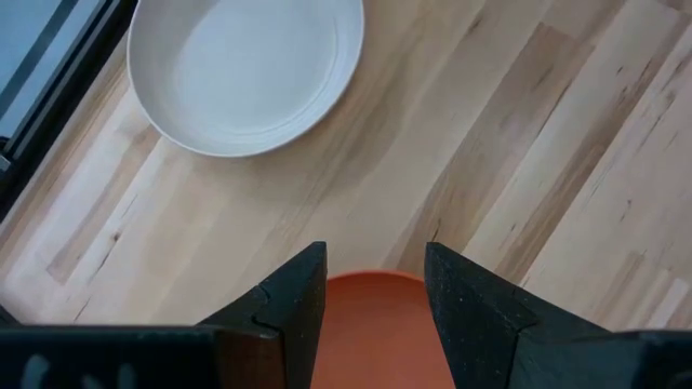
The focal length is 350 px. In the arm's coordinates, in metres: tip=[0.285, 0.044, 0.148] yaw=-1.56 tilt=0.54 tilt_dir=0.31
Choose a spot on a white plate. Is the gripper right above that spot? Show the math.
White plate: pixel (241, 64)
Where the gripper would land: (399, 255)
Error right in the picture ~ -0.131 m
Error up in the picture ~ 0.164 m
Picture right, in the arm's axes = (cos(yaw), sin(yaw)) = (cos(-1.56), sin(-1.56)) = (0.011, -1.000)
Picture up, in the arm's axes = (-sin(yaw), cos(yaw)) = (1.000, 0.011)
Move = error right * picture right + error up * picture up = -0.131 * (0.011, -1.000) + 0.164 * (1.000, 0.011) = (0.163, 0.133) m
Target = tip + move = (0.285, 0.044) + (0.163, 0.133) = (0.448, 0.177) m
Length of the move = sqrt(0.163**2 + 0.133**2) = 0.210 m
Lined up (within 0.02 m)? 0.210 >= 0.02, so no
